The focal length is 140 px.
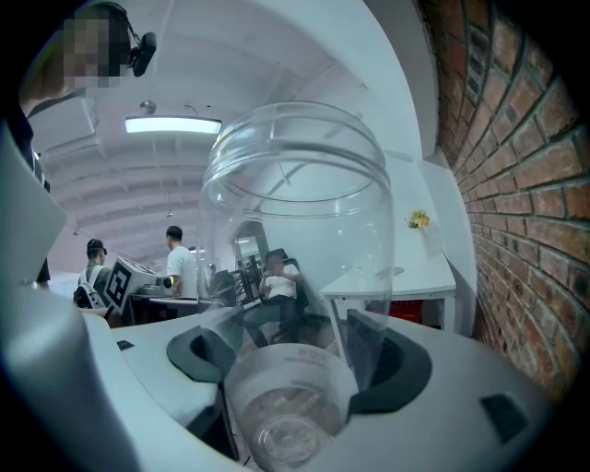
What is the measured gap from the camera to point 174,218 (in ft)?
10.316

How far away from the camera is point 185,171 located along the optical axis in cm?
263.0

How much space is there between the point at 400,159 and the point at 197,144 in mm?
3224

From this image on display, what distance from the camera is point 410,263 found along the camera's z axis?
0.834m

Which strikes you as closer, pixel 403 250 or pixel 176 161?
pixel 403 250

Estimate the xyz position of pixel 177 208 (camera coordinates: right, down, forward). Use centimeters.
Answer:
(-326.1, -75.0, 314.8)

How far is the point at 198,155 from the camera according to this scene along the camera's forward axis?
7.755ft

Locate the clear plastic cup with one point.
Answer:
[296,221]

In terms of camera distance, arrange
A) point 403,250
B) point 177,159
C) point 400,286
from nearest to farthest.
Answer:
point 400,286 < point 403,250 < point 177,159

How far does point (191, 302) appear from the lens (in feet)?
0.482

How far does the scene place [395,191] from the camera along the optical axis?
97.4cm

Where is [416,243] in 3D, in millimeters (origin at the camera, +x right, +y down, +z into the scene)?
(893, 59, 839)

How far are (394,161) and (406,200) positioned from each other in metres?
0.339

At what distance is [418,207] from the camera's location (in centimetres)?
86.2

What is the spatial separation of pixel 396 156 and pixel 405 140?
164 millimetres

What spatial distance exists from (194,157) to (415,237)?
3797 millimetres

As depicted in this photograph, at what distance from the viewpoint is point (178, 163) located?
2.312 metres
